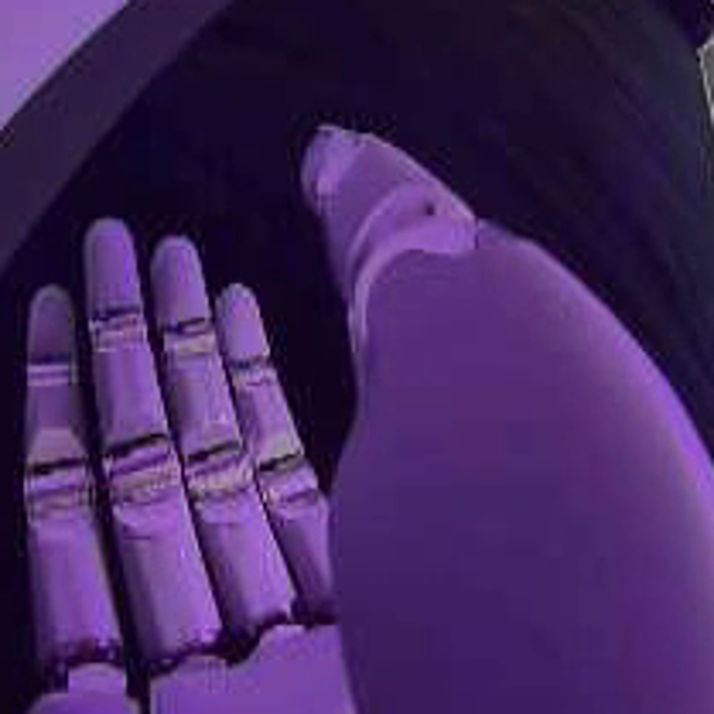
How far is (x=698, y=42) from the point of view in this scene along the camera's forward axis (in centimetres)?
188.3

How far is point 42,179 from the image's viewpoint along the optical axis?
271mm

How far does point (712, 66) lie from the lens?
1718 millimetres

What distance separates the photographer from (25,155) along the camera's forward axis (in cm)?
23.8

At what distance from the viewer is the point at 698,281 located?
113.9 centimetres

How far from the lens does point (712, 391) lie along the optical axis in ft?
3.415

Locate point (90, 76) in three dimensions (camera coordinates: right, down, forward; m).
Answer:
(-0.185, -0.153, 0.266)

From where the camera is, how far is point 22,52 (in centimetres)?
17.7

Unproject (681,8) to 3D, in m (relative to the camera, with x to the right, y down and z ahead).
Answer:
(1.736, -1.521, 1.836)

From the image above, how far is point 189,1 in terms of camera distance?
338 mm

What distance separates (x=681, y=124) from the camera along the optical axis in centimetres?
139.0
